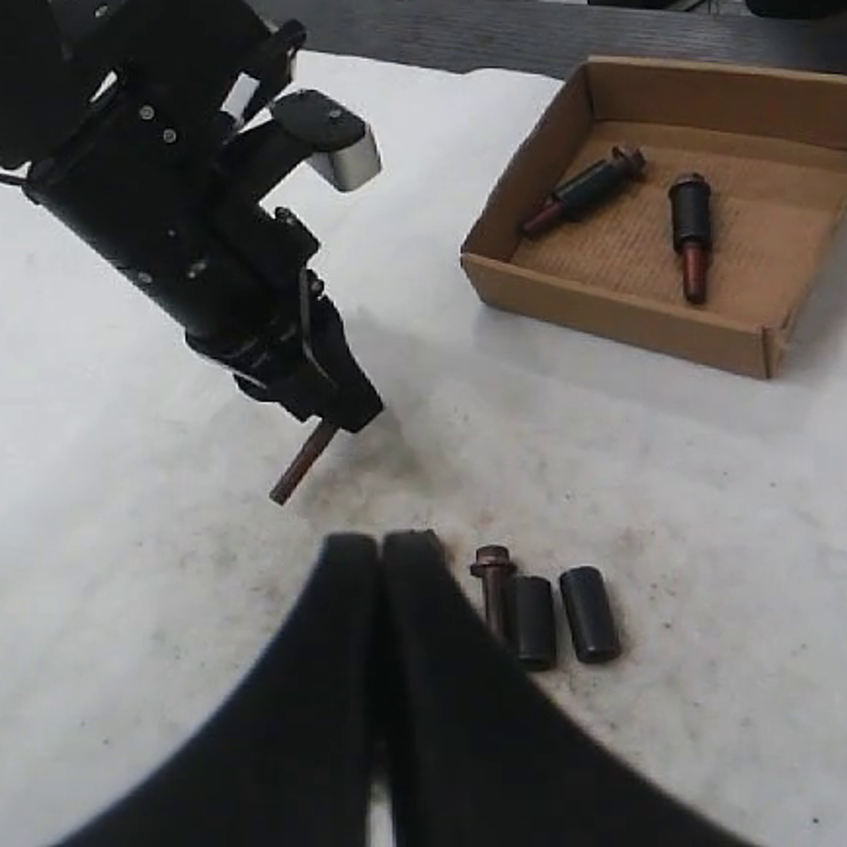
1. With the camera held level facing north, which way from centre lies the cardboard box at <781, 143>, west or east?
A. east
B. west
A
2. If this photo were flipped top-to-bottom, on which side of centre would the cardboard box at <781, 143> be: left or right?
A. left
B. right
B
